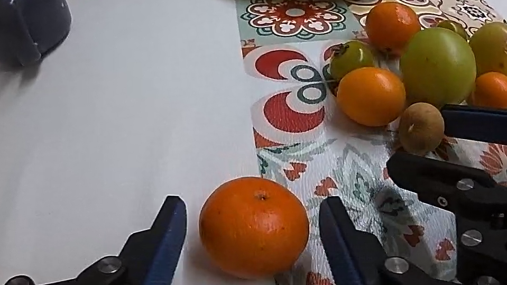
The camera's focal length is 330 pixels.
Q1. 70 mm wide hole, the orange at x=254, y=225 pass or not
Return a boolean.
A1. True

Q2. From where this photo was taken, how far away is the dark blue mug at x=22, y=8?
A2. The estimated depth of the dark blue mug at x=22, y=8 from the camera is 207 mm.

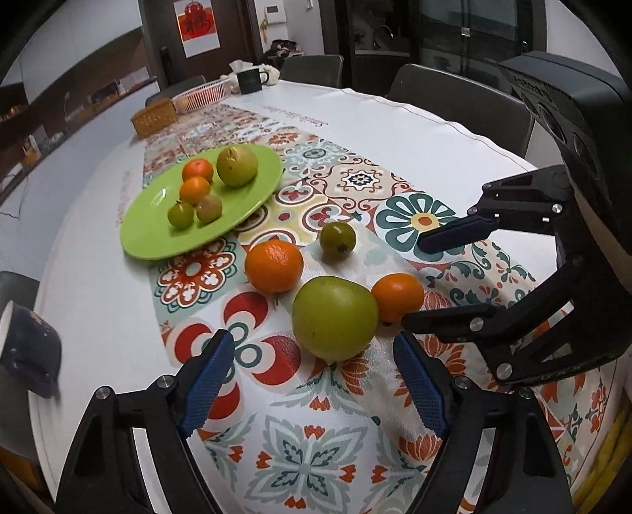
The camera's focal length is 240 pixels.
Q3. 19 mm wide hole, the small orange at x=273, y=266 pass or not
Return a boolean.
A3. False

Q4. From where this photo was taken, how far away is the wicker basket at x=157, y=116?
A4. The estimated depth of the wicker basket at x=157, y=116 from the camera is 575 mm.

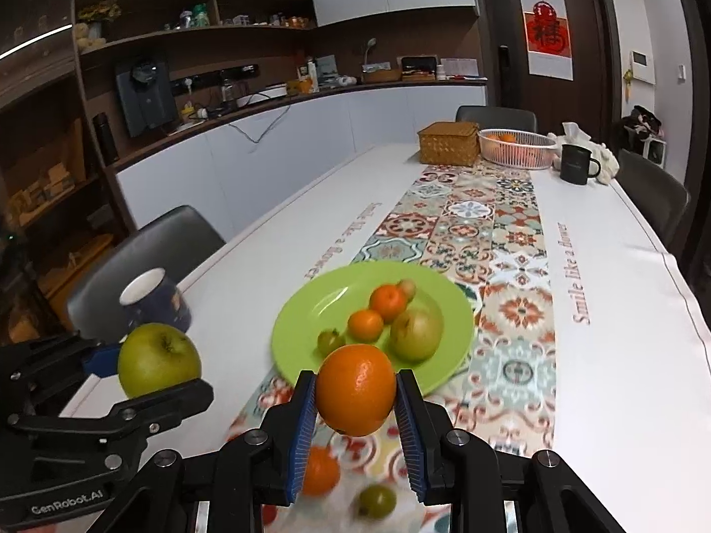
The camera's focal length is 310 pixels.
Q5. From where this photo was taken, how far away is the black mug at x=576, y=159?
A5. The estimated depth of the black mug at x=576, y=159 from the camera is 590 mm.

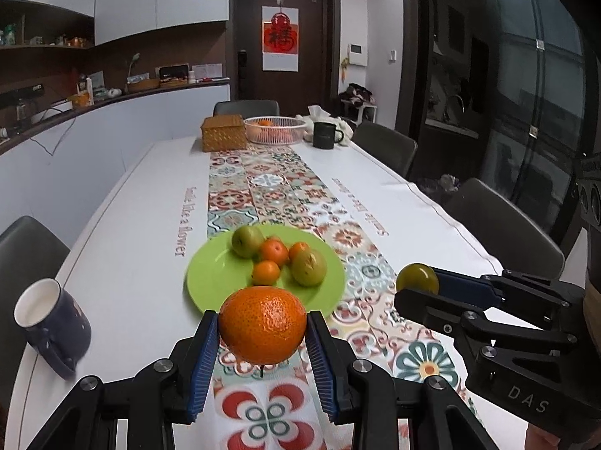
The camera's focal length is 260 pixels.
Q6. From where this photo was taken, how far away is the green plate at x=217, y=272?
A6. The estimated depth of the green plate at x=217, y=272 from the camera is 367 mm.

